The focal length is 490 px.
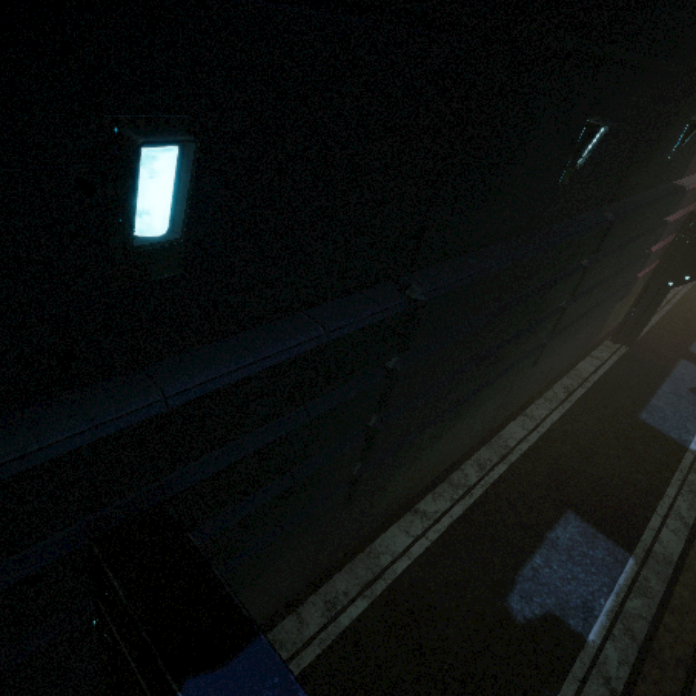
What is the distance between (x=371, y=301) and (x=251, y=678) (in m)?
3.06

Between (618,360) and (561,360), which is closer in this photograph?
(561,360)

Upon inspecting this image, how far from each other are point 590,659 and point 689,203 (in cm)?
1225

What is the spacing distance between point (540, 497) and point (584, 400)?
15.3 ft

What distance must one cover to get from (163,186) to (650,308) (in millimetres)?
18440

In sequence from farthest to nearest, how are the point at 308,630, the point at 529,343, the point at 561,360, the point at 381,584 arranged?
the point at 561,360 > the point at 529,343 > the point at 381,584 > the point at 308,630

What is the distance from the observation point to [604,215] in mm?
8966

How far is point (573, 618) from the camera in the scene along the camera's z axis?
30.5 ft

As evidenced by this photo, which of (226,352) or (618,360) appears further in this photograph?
(618,360)

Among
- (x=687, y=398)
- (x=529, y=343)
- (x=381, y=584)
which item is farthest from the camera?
(x=687, y=398)

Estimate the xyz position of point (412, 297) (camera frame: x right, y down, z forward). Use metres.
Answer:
(0.66, -0.54, 5.15)

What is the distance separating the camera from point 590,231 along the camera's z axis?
27.4 ft

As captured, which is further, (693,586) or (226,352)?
(693,586)

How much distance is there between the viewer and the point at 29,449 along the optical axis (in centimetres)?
264

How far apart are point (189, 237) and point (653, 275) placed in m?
17.6

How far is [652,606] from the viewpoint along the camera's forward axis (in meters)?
9.90

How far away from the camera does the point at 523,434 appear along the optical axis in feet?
42.7

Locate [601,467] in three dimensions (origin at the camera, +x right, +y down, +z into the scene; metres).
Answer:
(6.17, 2.90, 12.65)

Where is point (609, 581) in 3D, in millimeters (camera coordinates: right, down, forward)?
(4993, 4467, 10078)

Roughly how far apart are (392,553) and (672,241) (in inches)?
529

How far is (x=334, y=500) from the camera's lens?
21.2 ft

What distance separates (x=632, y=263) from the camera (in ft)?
43.3

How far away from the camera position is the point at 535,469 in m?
12.1
